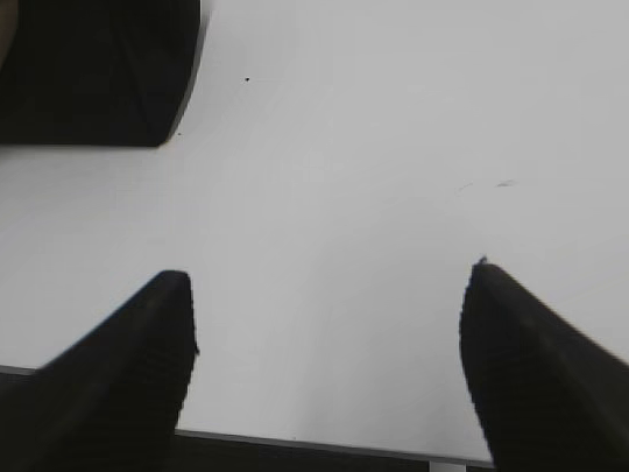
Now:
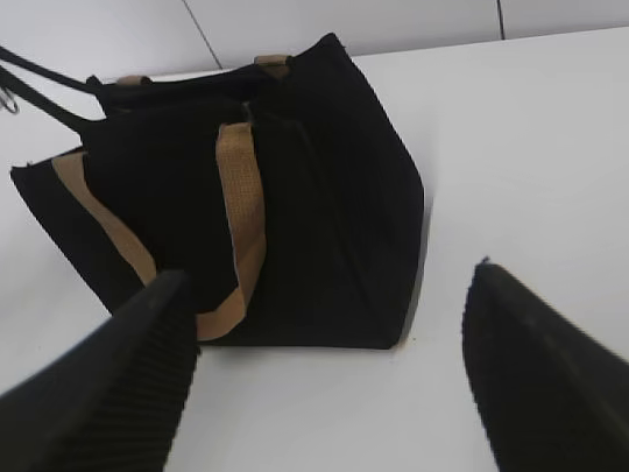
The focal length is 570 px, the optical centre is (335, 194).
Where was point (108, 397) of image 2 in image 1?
on the gripper
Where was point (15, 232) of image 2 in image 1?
out of view
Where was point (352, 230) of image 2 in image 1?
[118, 1]
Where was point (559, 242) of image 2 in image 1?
[324, 59]
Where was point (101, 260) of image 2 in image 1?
out of view
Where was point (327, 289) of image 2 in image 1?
[91, 70]
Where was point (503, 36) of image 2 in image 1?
out of view
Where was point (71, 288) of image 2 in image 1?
out of view
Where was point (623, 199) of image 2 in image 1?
[380, 28]
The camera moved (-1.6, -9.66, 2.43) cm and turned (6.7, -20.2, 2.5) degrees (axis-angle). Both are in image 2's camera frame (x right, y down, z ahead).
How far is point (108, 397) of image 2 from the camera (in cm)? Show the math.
In image 1: it moves with the camera, so can't triangulate
Depth by eye ≈ 7.7 cm
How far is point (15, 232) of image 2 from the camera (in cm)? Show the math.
In image 1: out of view, so can't triangulate
Depth by eye ≈ 67.1 cm
